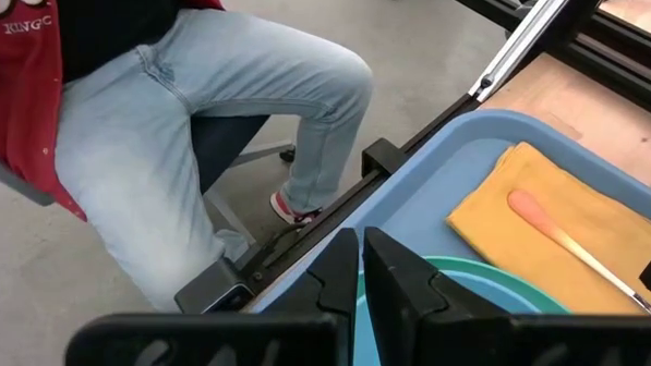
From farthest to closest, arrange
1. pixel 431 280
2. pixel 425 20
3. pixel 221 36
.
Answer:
pixel 425 20 → pixel 221 36 → pixel 431 280

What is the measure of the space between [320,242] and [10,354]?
1.17 m

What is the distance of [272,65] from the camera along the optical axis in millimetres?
536

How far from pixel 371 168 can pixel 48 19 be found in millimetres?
399

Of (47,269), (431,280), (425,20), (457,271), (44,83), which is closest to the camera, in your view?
(431,280)

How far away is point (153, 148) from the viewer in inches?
18.55

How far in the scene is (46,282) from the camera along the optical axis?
3.427 ft

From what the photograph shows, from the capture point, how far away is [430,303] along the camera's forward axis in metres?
0.06

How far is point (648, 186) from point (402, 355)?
13.24 inches

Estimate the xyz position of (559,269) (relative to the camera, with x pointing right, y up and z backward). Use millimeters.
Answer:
(187, -69, -280)

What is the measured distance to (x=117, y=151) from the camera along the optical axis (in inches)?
17.93

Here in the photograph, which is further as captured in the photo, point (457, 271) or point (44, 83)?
point (44, 83)

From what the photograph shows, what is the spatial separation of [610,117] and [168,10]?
0.56 m

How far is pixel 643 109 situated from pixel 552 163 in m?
0.13

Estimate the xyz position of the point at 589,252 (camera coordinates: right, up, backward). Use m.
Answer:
(0.212, -0.056, -0.283)

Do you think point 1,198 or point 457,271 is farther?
point 1,198

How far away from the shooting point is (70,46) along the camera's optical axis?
0.43 metres

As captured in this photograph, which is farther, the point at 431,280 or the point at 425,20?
the point at 425,20

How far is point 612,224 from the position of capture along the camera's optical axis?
0.950ft

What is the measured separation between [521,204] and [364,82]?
1.242ft

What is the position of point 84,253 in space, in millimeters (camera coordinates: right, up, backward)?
(-747, -218, -1081)

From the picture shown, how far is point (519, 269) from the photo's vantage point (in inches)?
11.07

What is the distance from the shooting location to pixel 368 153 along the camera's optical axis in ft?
1.14
